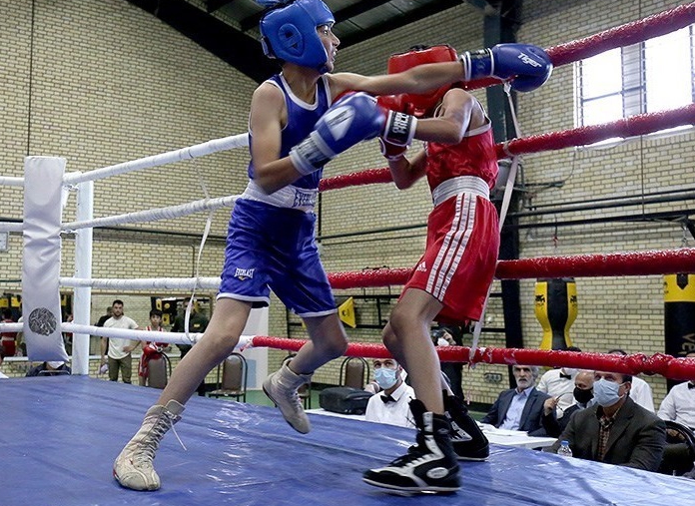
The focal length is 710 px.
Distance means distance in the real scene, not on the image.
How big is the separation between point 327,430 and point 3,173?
915 centimetres

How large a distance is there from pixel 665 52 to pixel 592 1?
127 cm

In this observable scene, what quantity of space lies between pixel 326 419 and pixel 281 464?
81 cm

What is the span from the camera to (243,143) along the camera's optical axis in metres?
2.89

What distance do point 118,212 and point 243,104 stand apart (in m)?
3.08

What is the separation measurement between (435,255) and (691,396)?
464cm

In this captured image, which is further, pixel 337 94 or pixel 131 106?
pixel 131 106

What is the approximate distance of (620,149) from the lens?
8.47 meters

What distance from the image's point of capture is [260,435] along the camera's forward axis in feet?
7.74

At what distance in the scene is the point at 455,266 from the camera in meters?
1.93

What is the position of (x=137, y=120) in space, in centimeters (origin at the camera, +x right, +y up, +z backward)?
(-336, 212, -1127)

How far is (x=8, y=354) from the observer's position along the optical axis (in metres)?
8.89

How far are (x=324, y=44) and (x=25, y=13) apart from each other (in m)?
9.99

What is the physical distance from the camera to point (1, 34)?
10.0m

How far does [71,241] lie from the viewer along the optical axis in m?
10.6

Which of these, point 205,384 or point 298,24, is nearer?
point 298,24

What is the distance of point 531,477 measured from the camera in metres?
1.89

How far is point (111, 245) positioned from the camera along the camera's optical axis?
430 inches

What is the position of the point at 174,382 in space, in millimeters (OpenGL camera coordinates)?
(-448, -335, -1824)

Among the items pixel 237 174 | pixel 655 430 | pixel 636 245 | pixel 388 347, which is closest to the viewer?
pixel 388 347

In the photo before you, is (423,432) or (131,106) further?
(131,106)

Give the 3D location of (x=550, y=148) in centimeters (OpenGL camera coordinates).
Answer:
(67, 35, -234)

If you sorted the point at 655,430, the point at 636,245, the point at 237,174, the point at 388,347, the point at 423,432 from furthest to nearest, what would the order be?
the point at 237,174
the point at 636,245
the point at 655,430
the point at 388,347
the point at 423,432
